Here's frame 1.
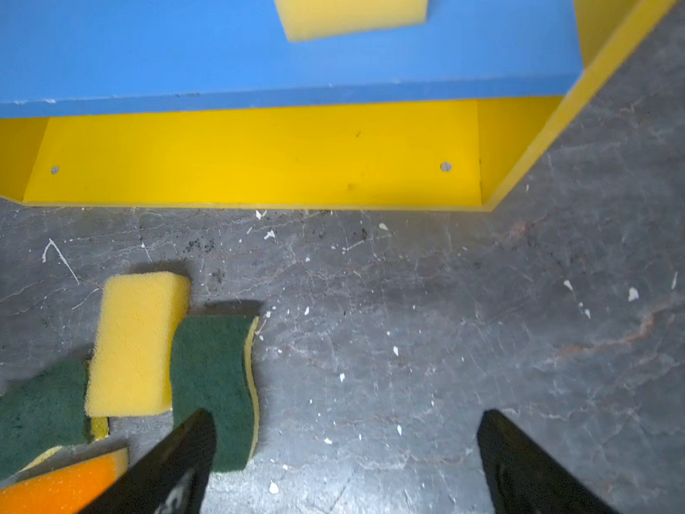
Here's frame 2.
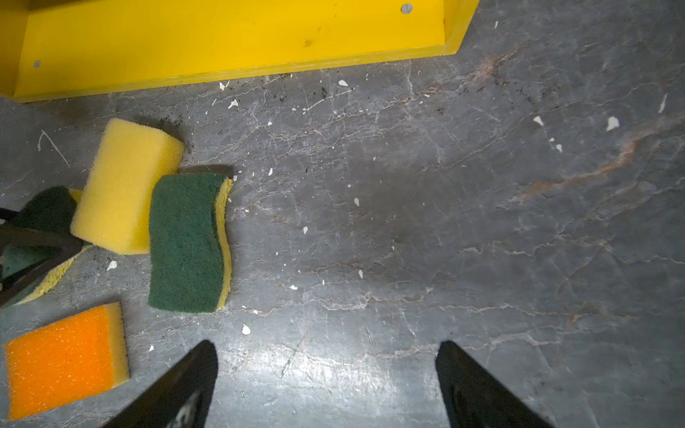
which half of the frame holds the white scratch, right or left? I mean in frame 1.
left
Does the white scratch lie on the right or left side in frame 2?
right
